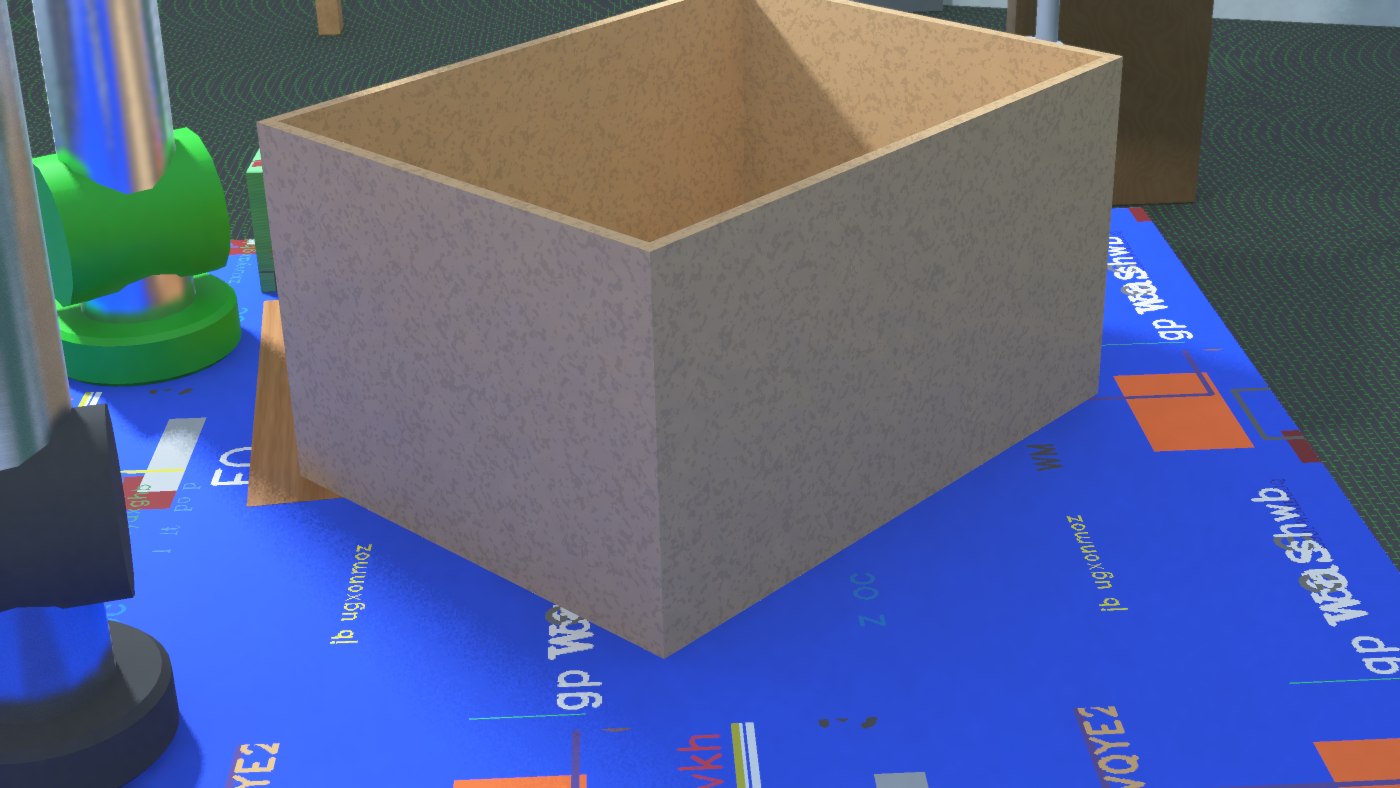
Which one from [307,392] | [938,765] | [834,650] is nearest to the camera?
[938,765]

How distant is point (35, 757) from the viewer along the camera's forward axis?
0.872 metres

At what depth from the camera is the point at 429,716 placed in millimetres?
949

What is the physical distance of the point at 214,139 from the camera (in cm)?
368.3

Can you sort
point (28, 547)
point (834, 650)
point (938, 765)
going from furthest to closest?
point (834, 650) → point (938, 765) → point (28, 547)

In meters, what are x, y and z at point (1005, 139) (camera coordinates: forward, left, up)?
(1.086, -0.169, 0.141)

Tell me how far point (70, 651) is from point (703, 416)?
0.312 metres

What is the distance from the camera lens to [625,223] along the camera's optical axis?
131.2 centimetres

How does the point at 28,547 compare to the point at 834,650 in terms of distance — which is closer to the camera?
the point at 28,547

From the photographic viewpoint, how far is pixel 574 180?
1264 millimetres

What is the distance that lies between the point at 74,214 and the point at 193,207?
76mm

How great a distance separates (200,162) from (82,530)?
19.22 inches

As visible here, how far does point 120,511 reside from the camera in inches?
34.82

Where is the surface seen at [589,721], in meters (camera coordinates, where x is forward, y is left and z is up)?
(0.943, 0.053, -0.157)

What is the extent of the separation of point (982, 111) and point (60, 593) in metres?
0.537

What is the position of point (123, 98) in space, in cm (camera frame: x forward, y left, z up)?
(123.2, 36.1, 18.5)

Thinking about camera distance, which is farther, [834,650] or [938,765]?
[834,650]

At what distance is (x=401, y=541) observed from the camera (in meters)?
1.102

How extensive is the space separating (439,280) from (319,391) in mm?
154

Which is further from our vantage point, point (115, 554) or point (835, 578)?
point (835, 578)

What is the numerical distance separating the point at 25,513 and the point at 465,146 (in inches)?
16.71

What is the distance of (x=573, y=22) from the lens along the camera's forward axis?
172.07 inches

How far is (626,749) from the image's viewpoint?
922 mm
